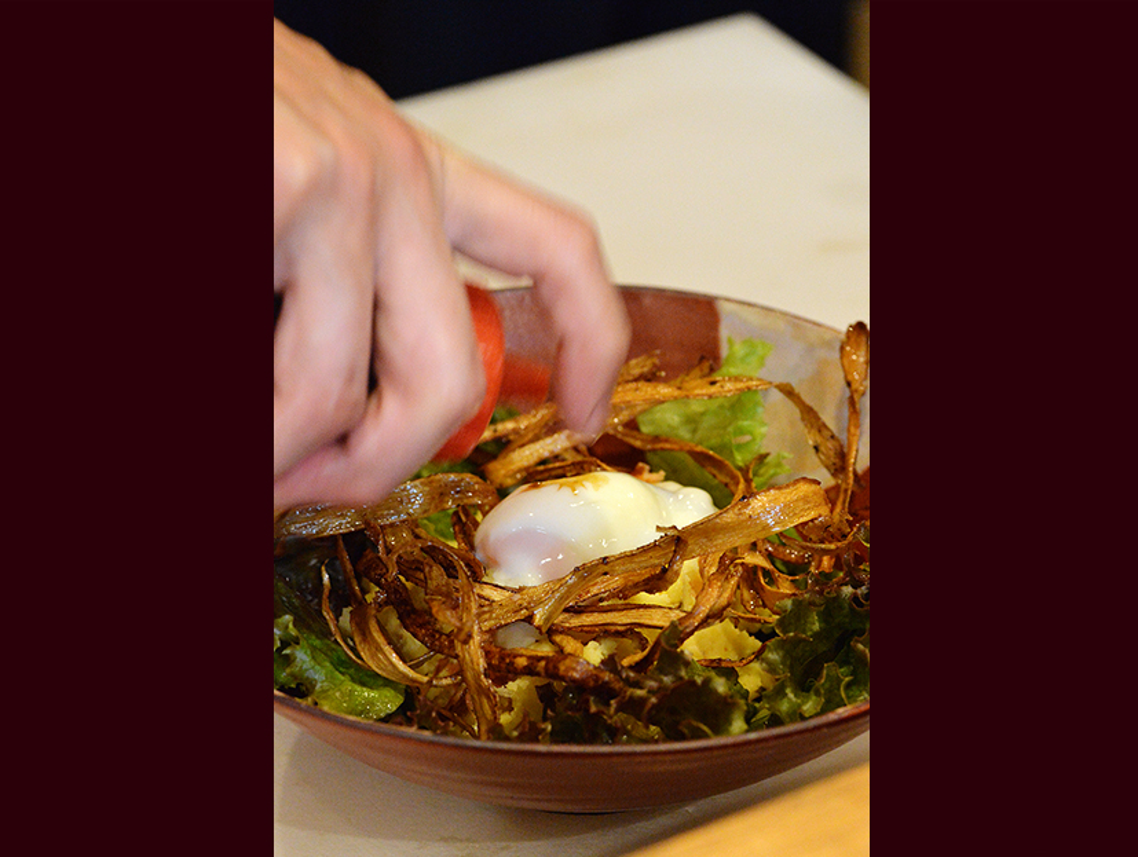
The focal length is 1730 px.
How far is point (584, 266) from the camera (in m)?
0.39
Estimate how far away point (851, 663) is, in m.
0.47
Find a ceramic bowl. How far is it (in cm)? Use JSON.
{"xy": [637, 761], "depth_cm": 41.9}
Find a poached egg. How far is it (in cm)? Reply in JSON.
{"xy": [580, 523], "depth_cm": 52.7}
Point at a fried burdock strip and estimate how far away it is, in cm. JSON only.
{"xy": [662, 552], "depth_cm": 48.7}
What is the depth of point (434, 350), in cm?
34.1
